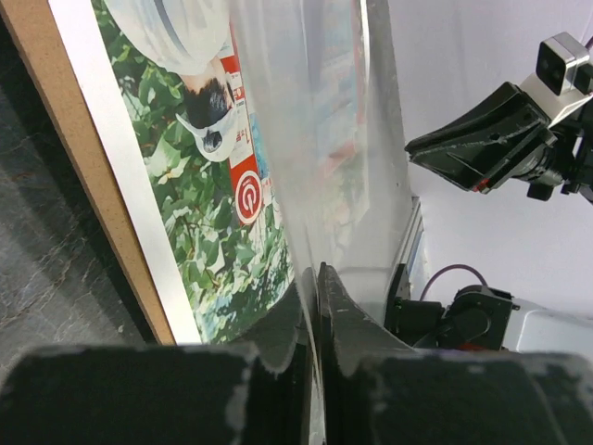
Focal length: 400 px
**please estimate depth for the brown backing panel @ (61, 120)
(in centimeters)**
11.8 centimeters

**Could you estimate how far the spot at pixel (375, 255) is from the camera in centimeters?**
48.0 centimeters

**Does the spot at pixel (491, 298) fall at a range of less than 20 centimeters from the camera? (yes/no)**
No

**What's the 3D distance the brown backing panel @ (61, 120) to the spot at pixel (375, 255) in centimeters?**
40.2 centimeters

**Find the distance between the spot at pixel (49, 46) and the spot at pixel (491, 298). (in centimeters)**
48.7 centimeters

